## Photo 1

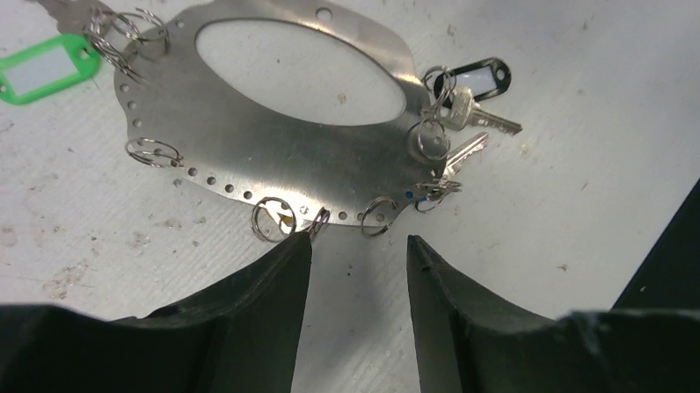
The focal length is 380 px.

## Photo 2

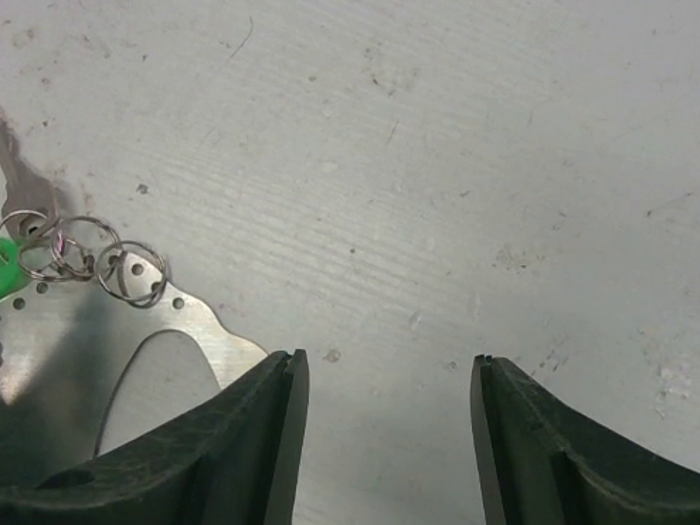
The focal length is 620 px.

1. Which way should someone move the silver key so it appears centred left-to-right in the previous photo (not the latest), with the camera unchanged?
left
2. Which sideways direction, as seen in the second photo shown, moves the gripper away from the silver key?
right
